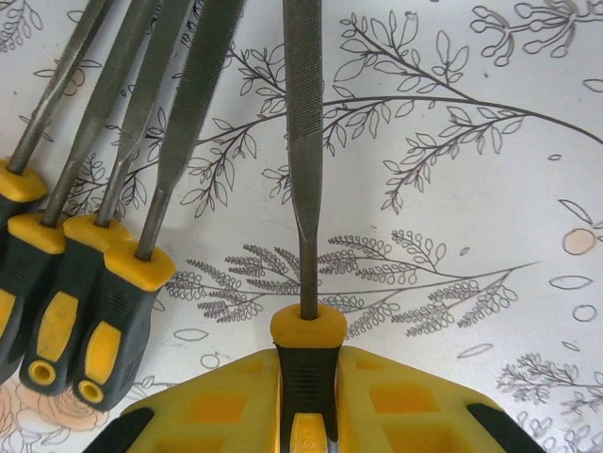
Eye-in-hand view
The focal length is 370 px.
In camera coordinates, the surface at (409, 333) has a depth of 0.11 metres.
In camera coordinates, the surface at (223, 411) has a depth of 0.07 metres.
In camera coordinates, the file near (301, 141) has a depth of 0.08 metres.
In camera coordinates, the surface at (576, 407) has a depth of 0.12 metres.
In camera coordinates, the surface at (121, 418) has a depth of 0.06 metres.
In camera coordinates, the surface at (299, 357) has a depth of 0.08 metres.
